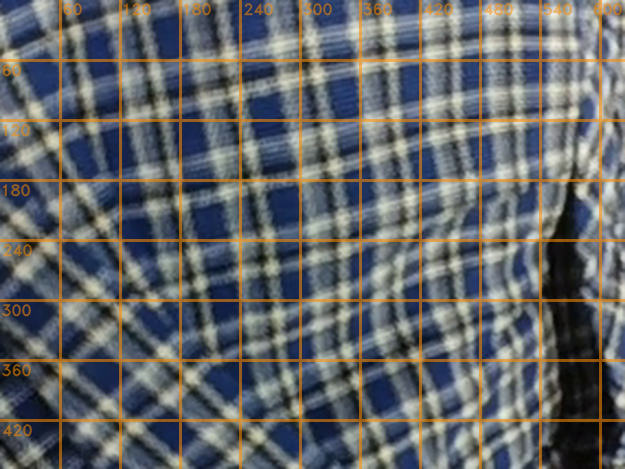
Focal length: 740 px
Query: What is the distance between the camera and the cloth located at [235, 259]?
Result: 2.7 in
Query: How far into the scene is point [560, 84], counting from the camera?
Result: 2.9 in
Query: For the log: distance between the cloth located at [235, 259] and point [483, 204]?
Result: 1.0 in
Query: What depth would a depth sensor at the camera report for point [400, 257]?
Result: 2.9 in
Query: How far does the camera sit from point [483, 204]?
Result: 2.9 in
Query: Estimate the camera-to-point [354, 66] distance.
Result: 2.7 in
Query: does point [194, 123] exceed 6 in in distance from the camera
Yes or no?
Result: No
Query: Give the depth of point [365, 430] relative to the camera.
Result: 2.8 in
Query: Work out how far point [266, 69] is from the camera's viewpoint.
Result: 2.6 in
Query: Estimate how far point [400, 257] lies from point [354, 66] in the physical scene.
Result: 0.8 in
